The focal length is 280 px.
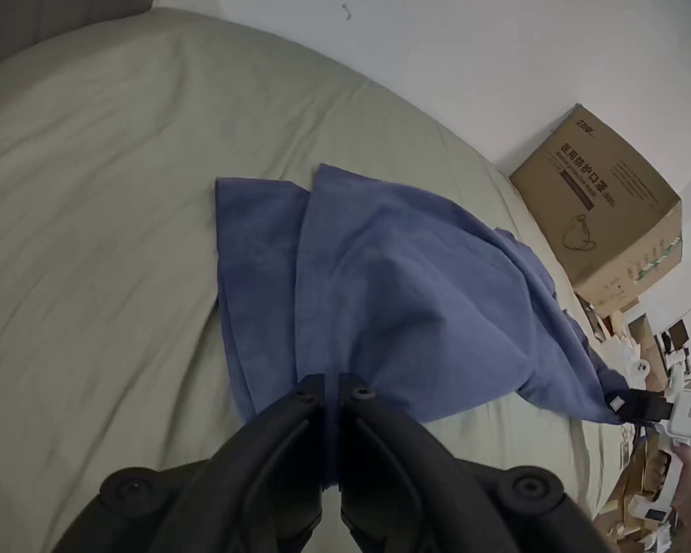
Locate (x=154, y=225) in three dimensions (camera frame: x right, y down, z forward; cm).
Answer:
(-11.0, -2.8, 13.4)

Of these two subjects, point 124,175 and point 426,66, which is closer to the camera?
point 124,175

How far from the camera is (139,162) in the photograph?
14.6cm

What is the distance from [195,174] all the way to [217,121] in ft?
0.272

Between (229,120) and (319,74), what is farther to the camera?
(319,74)

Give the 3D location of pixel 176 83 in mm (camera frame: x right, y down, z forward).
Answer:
(-179, -206, 214)

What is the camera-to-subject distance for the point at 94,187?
0.119m

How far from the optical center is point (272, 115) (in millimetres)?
264

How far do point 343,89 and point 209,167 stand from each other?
410 mm

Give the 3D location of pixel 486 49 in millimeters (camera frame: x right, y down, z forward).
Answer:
(488, -747, 647)

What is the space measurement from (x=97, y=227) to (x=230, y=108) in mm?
189

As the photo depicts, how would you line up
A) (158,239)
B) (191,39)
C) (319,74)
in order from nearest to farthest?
(158,239)
(191,39)
(319,74)

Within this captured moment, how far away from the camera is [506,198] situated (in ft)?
2.297

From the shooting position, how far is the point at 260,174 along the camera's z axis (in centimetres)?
20.4

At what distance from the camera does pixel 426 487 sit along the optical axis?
4.9 cm

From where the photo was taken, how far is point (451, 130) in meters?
0.916

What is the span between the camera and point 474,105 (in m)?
0.827

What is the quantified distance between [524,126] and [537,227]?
448 mm

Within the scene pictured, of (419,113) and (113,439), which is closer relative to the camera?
(113,439)

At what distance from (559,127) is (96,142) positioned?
4.610 ft

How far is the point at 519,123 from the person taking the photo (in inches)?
34.07

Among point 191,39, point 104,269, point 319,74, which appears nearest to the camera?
point 104,269

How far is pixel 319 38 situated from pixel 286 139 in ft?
2.356
